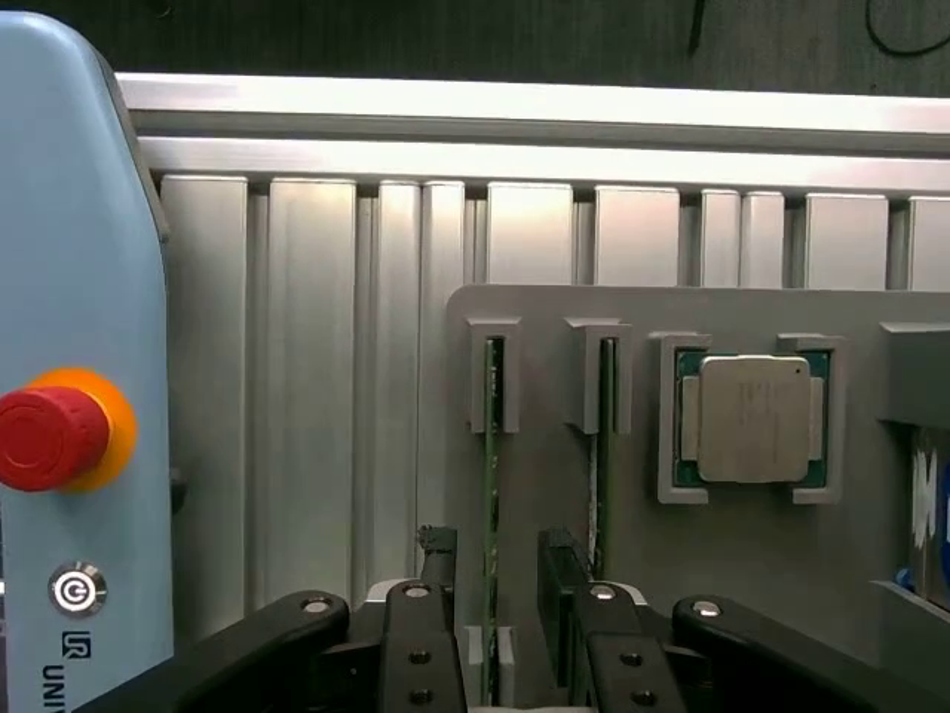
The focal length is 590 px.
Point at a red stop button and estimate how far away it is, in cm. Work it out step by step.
Location: (54, 427)
Edge pixels: (54, 386), (54, 487)
Size in the image = 487 - 386 = 101 px
Real size ≈ 2.8 cm
Distance = focal length × real size / size in the image = 590 × 2.8 / 101 = 16.4 cm
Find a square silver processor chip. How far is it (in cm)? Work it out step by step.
Location: (753, 397)
Edge pixels: (752, 482), (756, 355)
Size in the image = √((756 - 752)² + (482 - 355)²) = 127 px
Real size ≈ 4.3 cm
Distance = focal length × real size / size in the image = 590 × 4.3 / 127 = 20.0 cm
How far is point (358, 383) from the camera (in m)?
0.217
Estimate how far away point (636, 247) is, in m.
0.216
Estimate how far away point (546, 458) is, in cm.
21.0
